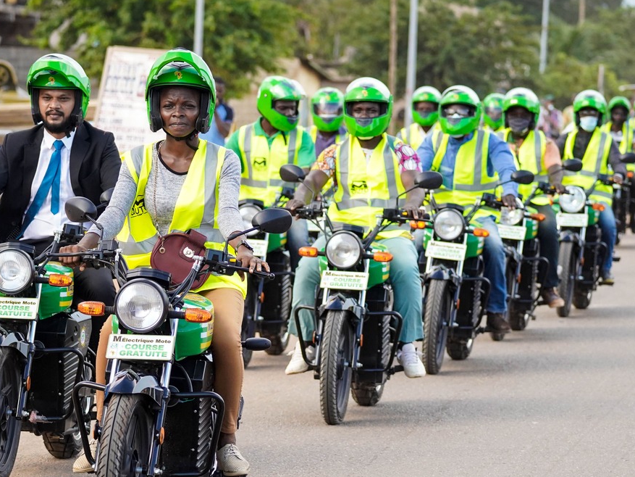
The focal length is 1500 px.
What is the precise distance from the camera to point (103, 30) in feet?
101

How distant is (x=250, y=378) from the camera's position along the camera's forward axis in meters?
10.1

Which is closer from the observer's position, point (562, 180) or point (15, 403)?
point (15, 403)

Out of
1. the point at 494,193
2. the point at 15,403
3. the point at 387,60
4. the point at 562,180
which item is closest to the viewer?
the point at 15,403

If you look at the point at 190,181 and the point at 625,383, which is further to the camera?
the point at 625,383

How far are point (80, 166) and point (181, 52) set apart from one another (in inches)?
54.3

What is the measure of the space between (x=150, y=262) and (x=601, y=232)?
8532mm

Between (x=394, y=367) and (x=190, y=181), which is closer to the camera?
(x=190, y=181)

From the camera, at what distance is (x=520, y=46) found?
4984cm

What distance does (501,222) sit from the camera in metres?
11.7

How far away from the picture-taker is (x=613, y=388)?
979 cm

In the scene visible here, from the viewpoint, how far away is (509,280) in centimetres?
1180

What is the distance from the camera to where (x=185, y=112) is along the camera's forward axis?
6.13 m

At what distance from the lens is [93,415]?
275 inches

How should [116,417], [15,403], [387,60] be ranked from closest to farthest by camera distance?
[116,417] < [15,403] < [387,60]

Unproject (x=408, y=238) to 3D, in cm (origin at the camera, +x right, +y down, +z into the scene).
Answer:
(55, 0, 912)

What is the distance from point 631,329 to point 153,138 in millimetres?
6862

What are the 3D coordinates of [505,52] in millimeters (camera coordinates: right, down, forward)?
(6125, -6066, 49100)

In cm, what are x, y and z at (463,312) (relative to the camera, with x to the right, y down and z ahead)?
(102, 52, 1049)

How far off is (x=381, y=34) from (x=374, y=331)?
42210mm

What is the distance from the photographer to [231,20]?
31813 mm

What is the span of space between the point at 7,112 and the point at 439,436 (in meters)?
14.4

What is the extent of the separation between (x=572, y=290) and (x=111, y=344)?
860cm
